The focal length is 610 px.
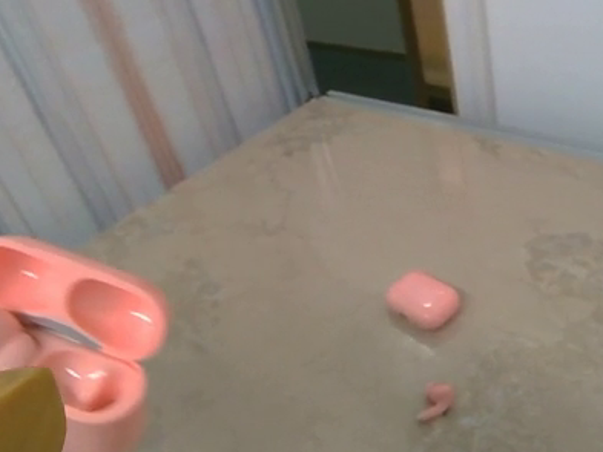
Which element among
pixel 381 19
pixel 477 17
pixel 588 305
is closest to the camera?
pixel 588 305

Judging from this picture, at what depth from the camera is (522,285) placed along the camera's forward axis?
50.0 cm

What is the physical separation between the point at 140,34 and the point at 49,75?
0.410ft

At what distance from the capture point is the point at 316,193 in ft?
2.302

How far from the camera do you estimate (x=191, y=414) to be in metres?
0.493

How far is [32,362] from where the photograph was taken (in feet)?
0.558

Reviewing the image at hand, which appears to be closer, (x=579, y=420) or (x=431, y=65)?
(x=579, y=420)

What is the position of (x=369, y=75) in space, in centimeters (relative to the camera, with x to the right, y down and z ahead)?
(27.1, -60.0, 236.1)

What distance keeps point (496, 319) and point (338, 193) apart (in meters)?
0.264

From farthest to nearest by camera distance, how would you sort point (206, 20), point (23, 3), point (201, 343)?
point (206, 20) → point (23, 3) → point (201, 343)

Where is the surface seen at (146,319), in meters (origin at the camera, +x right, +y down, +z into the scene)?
(-0.042, 0.025, 0.171)

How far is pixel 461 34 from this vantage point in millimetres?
777

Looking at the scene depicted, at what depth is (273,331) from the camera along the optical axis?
1.771ft

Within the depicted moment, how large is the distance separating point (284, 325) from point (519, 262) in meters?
0.214

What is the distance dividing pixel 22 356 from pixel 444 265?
428mm

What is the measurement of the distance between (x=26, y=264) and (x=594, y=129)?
698 millimetres

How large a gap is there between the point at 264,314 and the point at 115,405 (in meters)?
0.397

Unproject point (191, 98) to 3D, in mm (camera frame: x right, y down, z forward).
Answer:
(-154, -180, 857)

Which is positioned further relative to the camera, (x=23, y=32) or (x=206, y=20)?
(x=206, y=20)

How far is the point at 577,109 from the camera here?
708 millimetres

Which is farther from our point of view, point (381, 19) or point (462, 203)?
point (381, 19)

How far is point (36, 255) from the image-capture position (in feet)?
0.576

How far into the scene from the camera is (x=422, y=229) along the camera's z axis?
59.7cm
